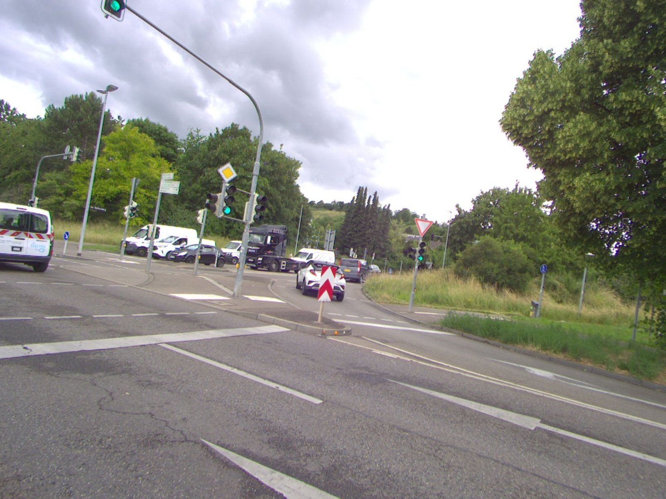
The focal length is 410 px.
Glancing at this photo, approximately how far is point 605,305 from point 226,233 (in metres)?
45.3

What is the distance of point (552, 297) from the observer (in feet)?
87.6

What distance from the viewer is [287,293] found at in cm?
1679

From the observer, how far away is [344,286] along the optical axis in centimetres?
1678

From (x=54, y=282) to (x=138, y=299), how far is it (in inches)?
109

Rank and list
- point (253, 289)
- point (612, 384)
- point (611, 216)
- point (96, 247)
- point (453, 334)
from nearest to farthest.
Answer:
point (612, 384) < point (611, 216) < point (453, 334) < point (253, 289) < point (96, 247)

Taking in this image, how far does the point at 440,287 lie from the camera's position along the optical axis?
79.4 feet

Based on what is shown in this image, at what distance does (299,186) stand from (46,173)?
3108 cm

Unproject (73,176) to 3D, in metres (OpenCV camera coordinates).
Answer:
(-30.31, -8.27, 50.01)

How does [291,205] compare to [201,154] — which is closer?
[201,154]

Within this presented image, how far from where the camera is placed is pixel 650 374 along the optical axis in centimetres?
866

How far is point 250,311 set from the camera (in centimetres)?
990

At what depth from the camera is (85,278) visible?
12671 millimetres

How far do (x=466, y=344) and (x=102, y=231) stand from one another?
41.9 metres

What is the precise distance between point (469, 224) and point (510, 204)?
9110 millimetres

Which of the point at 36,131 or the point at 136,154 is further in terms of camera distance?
the point at 36,131

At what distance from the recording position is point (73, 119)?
49.5m

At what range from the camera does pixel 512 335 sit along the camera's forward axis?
11.5 metres

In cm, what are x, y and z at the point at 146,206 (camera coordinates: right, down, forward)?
(-2159, -475, 4894)

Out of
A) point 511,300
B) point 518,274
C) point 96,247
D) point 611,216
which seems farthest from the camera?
point 96,247

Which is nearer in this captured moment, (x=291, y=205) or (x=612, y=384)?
(x=612, y=384)

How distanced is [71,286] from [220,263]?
19691 millimetres

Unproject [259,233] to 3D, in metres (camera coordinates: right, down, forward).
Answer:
(-5.82, -1.21, 33.30)
